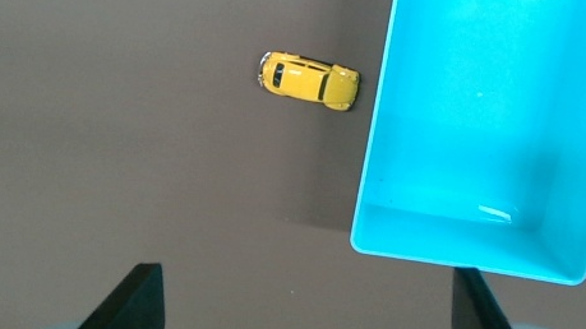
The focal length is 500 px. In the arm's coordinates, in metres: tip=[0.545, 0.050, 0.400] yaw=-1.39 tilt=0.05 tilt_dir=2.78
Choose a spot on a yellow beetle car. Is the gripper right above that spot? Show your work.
Yellow beetle car: at (286, 74)
Where the gripper would land: (341, 98)
Gap right in the image ≈ -0.057 m
Gap up in the image ≈ 0.027 m
Image right, in the arm's axes = (cos(yaw), sin(yaw)) = (cos(-1.39), sin(-1.39)) = (0.180, -0.984)
Image up, in the arm's axes = (-sin(yaw), cos(yaw)) = (0.984, 0.180)
Move = gap right · image right + gap up · image up = -0.057 · (0.180, -0.984) + 0.027 · (0.984, 0.180) = (0.016, 0.061) m
Target = tip + move = (0.545, 0.050) + (0.016, 0.061) = (0.561, 0.111) m
Distance to move = √(0.016² + 0.061²) = 0.063 m
Lined up (within 0.02 m)? 0.063 ≥ 0.02, so no
